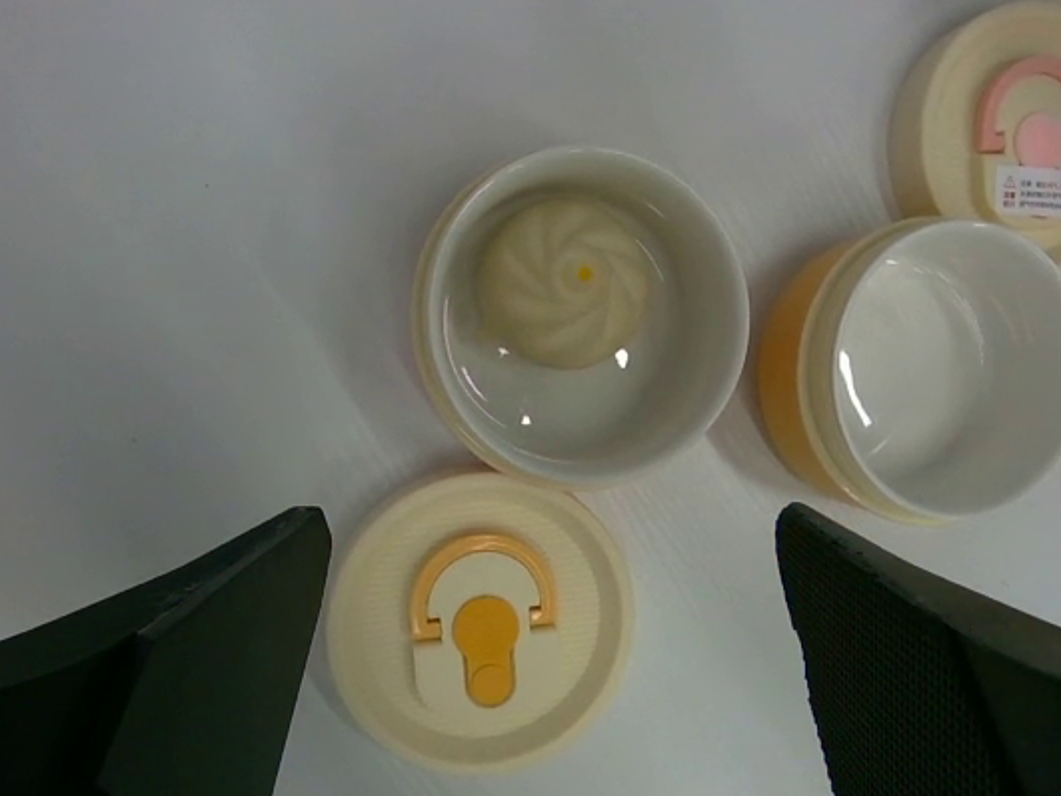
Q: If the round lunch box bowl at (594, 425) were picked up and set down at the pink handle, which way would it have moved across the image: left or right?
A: right
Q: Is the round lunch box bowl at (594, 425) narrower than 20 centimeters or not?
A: yes
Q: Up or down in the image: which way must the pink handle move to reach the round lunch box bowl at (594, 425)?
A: down
